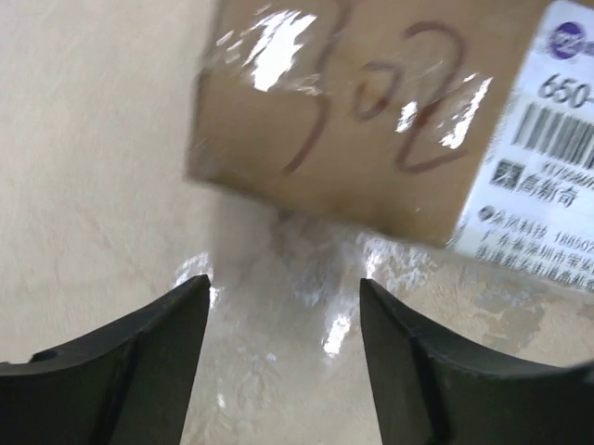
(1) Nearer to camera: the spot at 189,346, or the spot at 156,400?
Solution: the spot at 156,400
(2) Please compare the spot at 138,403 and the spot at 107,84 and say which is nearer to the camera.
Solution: the spot at 138,403
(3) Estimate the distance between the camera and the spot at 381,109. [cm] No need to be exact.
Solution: 9cm
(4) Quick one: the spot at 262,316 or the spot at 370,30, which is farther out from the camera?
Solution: the spot at 262,316
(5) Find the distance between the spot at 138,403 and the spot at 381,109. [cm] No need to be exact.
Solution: 9cm
